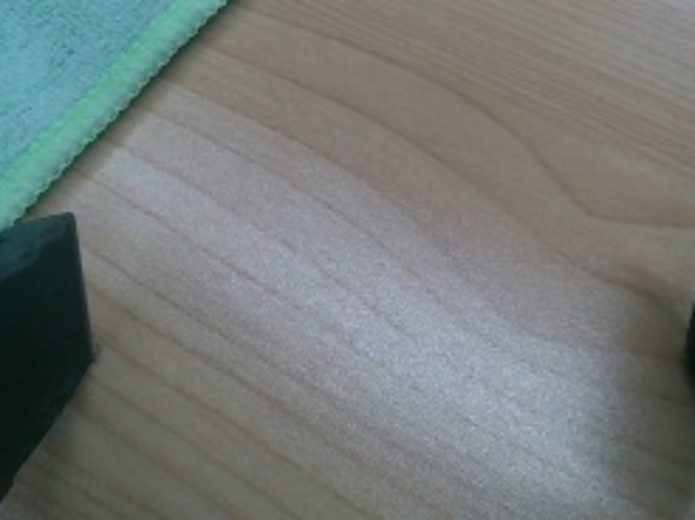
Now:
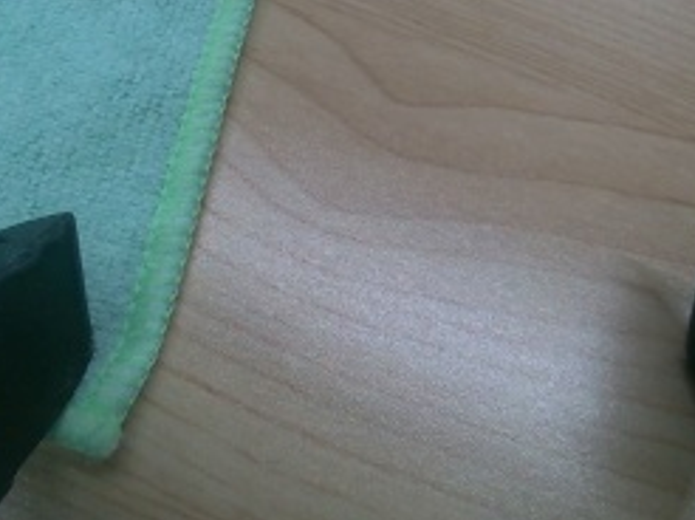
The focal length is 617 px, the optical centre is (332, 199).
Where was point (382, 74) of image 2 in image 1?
[572, 181]
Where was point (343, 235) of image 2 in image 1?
[537, 365]
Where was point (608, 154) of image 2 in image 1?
out of view
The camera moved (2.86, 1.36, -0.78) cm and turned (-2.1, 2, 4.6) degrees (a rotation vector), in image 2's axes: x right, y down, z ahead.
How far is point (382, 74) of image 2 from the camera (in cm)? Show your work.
Match in image 1: (572, 181)
Lens distortion: small
Corrected for the turn = (572, 181) rotated by (2.1, -2, -4.6) degrees = (545, 141)
Parallax in x = 545 − 382 = 163 px
Pixels from centre = 545 − 332 = 213 px
Depth = (focal length × move right − pixels from centre × move ahead) / parallax = (617 × 2.86 − 213 × (-0.78)) / 163 = (1764.62 − (-166.14)) / 163 = 1930.76 / 163 = 11.8 cm
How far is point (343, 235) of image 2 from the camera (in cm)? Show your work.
Match in image 1: (537, 365)
Lens distortion: small
Corrected for the turn = (537, 365) rotated by (2.1, -2, -4.6) degrees = (523, 324)
Parallax in x = 523 − 343 = 180 px
Pixels from centre = 523 − 332 = 191 px
Depth = (focal length × move right − pixels from centre × move ahead) / parallax = (617 × 2.86 − 191 × (-0.78)) / 180 = (1764.62 − (-148.98)) / 180 = 1913.6 / 180 = 10.6 cm
